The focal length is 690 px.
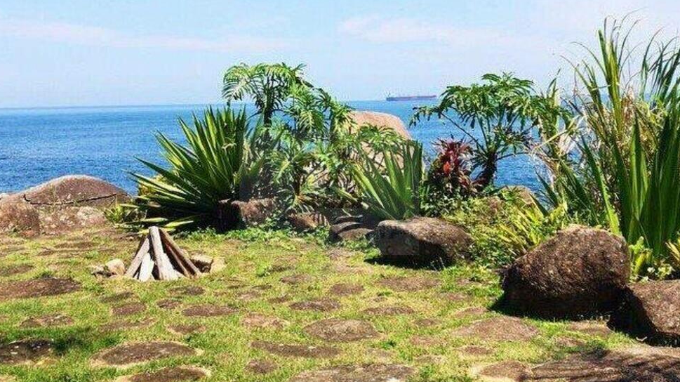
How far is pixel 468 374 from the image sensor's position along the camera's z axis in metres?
4.39

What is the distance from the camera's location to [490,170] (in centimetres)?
953

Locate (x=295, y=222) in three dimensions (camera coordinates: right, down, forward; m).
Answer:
(-0.68, 0.49, 10.51)

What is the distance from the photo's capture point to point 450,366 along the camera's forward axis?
4.54m

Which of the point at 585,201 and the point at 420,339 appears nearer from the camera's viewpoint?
the point at 420,339

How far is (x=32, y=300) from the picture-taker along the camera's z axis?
256 inches

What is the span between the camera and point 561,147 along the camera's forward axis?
25.1ft

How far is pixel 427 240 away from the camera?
25.8ft

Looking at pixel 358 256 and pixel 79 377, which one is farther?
pixel 358 256

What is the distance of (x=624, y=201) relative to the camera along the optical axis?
6418 mm

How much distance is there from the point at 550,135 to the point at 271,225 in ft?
14.2

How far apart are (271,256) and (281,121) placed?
317 centimetres

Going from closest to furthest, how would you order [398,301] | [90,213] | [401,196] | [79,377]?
[79,377] < [398,301] < [401,196] < [90,213]

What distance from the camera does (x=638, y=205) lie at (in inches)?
249

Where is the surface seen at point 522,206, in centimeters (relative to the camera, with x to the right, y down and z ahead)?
(214, 18, 812)

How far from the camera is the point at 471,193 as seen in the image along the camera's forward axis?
30.3 feet

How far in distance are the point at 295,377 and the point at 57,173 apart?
41.6 meters

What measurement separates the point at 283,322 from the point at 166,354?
1129mm

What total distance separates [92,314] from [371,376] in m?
2.87

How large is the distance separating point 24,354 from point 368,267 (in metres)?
4.04

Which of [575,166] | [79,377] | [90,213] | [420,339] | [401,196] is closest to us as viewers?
[79,377]

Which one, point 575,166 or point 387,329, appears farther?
point 575,166

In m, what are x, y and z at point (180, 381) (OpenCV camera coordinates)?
(-1.01, 1.20, 4.31)
